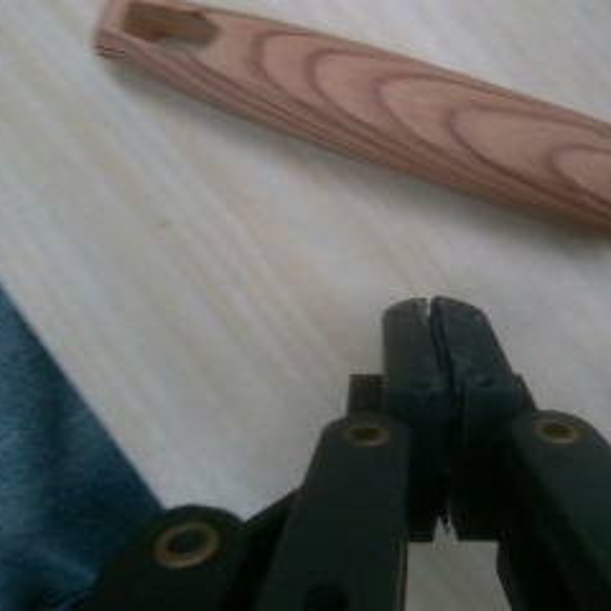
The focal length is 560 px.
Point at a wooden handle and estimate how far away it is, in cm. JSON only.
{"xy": [370, 103], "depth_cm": 11.3}
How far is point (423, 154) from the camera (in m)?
0.114
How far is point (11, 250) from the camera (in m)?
0.129
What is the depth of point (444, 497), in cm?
7.8
